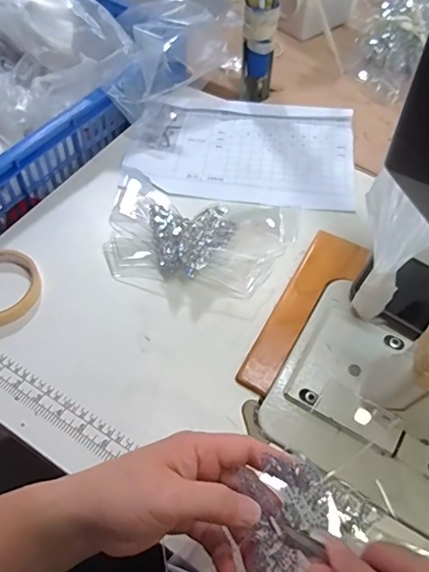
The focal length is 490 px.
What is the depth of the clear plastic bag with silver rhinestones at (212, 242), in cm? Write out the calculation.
Edge pixels: (113, 204), (292, 245)
Physical size ≈ 20.3 cm
Apparent size = √((292 − 113)² + (245 − 204)²) = 184 px
Depth = focal length × physical size ÷ apparent size = 490 × 20.3 ÷ 184 = 54.1 cm
